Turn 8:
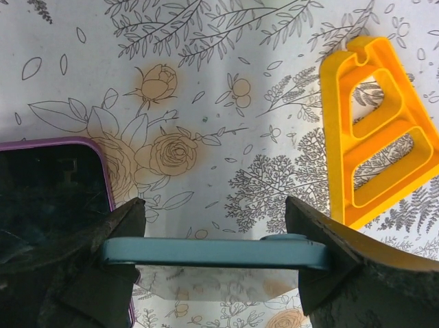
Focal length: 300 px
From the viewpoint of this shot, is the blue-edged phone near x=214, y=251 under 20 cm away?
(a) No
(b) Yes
b
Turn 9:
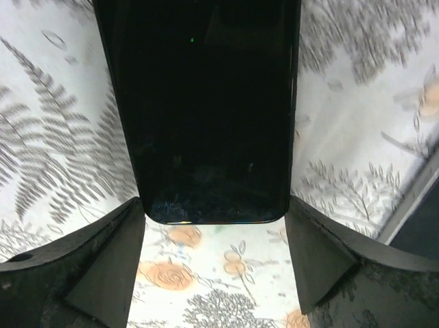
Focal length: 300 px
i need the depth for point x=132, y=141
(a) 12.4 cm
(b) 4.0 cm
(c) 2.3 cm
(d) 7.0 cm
a
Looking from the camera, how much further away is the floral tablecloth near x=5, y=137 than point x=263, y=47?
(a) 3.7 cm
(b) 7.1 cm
a
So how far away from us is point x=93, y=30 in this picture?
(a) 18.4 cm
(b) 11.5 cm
b
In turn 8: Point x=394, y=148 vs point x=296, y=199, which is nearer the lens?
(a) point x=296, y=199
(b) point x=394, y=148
a
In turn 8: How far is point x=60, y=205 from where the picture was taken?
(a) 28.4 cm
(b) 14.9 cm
b
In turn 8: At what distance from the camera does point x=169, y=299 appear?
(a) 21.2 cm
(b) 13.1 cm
a
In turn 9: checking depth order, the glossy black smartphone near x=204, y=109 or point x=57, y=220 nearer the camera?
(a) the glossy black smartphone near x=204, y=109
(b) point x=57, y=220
a
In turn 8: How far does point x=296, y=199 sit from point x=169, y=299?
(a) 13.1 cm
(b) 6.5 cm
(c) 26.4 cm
a
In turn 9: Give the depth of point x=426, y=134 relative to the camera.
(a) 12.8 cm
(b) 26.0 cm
a
